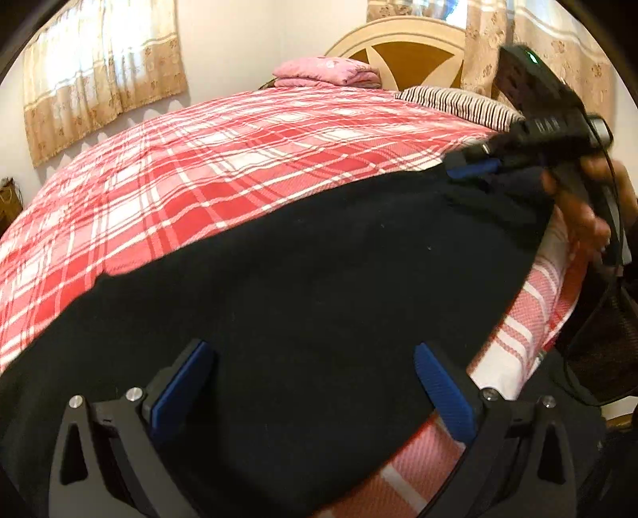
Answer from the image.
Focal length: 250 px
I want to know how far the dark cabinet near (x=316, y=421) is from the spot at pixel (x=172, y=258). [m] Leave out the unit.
Not in this picture
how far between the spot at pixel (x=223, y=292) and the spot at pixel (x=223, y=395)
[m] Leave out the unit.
0.054
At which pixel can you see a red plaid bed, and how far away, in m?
(x=223, y=167), 0.260 m
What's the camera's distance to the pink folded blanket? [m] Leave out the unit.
0.958
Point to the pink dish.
No pink dish visible
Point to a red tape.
No red tape in view
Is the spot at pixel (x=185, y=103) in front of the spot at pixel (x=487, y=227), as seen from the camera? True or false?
False
